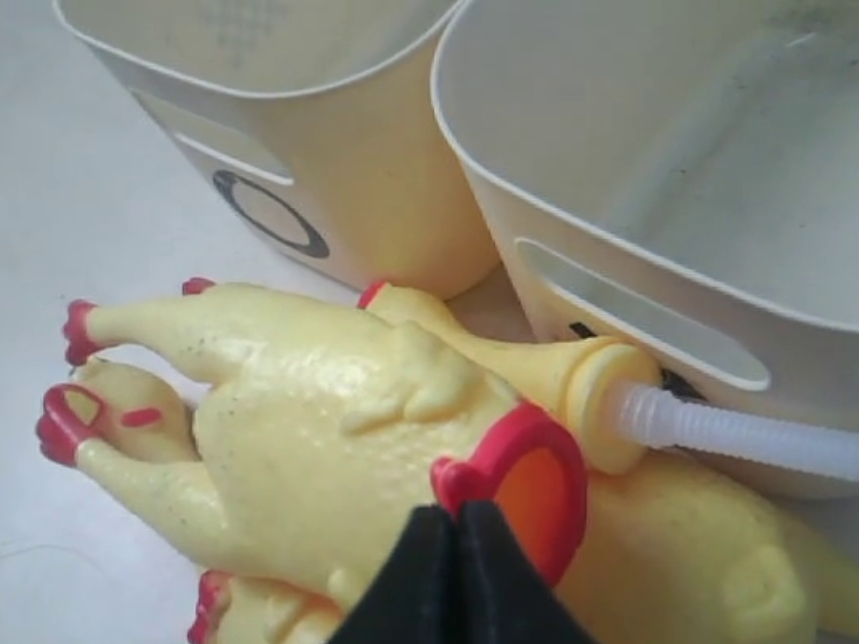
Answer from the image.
In this picture, the white tube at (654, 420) is left of the gripper or right?
A. right
B. left
Answer:
A.
fingertips to the white tube, forward component along the gripper's axis only?
A. 42.3cm
B. 9.6cm
C. 88.6cm
D. 20.1cm
Answer:
B.
